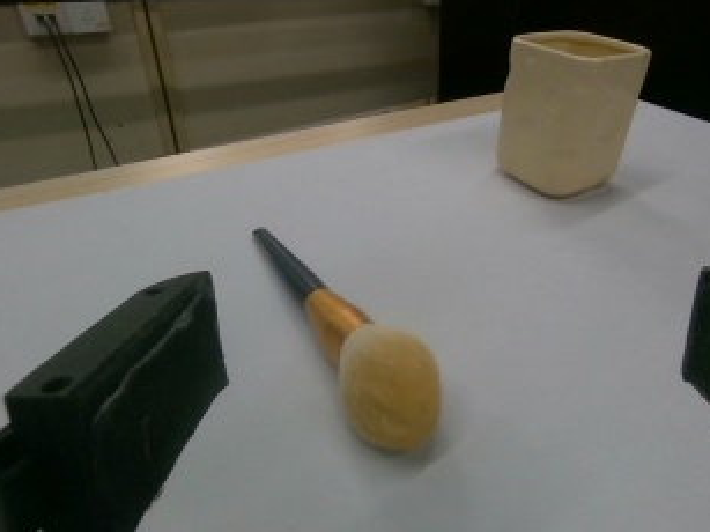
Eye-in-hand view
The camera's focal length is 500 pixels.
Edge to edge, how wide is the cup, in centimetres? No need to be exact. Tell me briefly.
Just about 10 centimetres.
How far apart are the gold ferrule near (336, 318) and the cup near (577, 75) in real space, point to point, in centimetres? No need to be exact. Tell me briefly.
About 24 centimetres.
